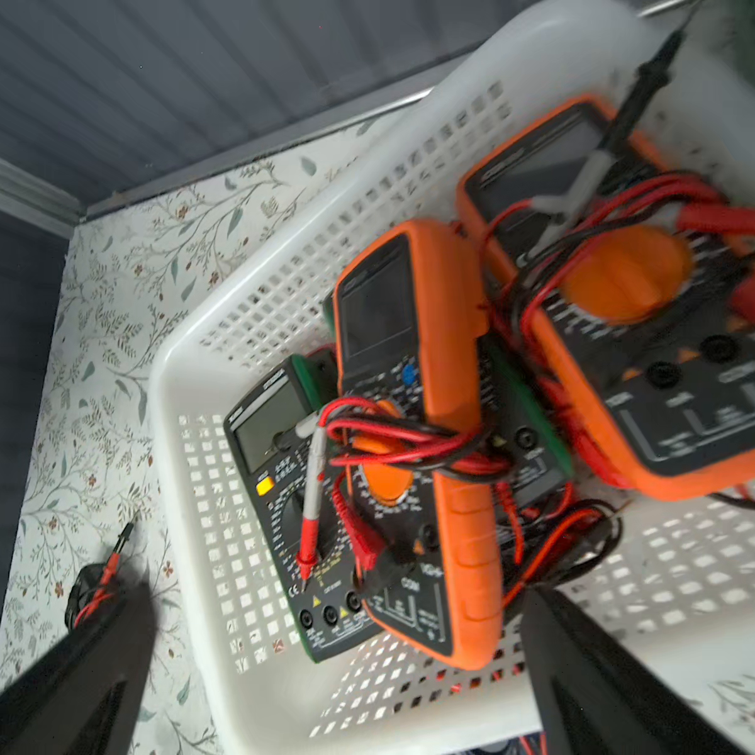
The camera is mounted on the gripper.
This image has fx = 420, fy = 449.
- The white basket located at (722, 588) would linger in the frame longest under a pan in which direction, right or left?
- Right
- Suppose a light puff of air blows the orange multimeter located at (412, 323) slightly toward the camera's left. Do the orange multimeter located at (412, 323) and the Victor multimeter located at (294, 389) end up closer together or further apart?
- Closer together
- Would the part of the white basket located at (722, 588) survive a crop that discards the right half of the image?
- No
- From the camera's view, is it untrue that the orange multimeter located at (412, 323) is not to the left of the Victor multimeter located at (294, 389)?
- No
